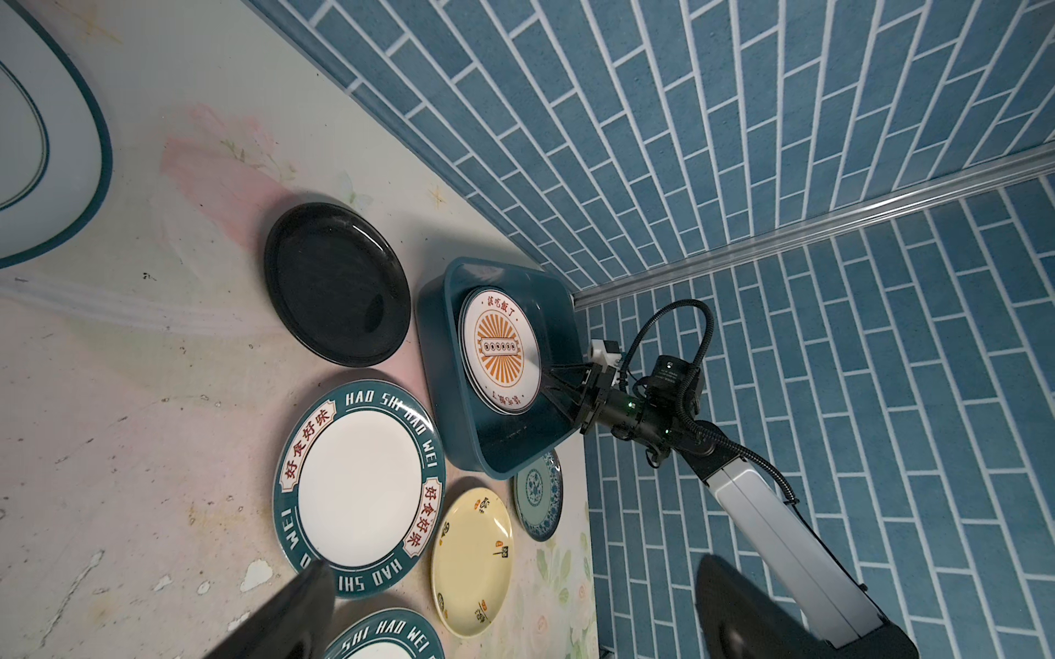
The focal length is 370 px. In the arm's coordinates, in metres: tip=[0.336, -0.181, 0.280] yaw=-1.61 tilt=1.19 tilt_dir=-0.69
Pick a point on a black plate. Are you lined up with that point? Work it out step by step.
Black plate: pixel (338, 291)
Going straight down, the gripper lands at: (147, 540)
Error right in the picture ≈ 0.083 m
Error up in the picture ≈ 0.200 m
Picture right, in the arm's axes = (cos(yaw), sin(yaw)) = (cos(-1.61), sin(-1.61)) = (-0.039, -0.999)
Picture up, in the arm's axes = (-sin(yaw), cos(yaw)) = (0.999, -0.039)
Move = error right * picture right + error up * picture up = 0.083 * (-0.039, -0.999) + 0.200 * (0.999, -0.039) = (0.197, -0.091) m
Goal = tip + move = (0.336, -0.181) + (0.197, -0.091) = (0.533, -0.272) m
Distance to move = sqrt(0.197^2 + (-0.091)^2) = 0.217 m
Lined up (within 0.02 m)? 0.217 >= 0.02, so no
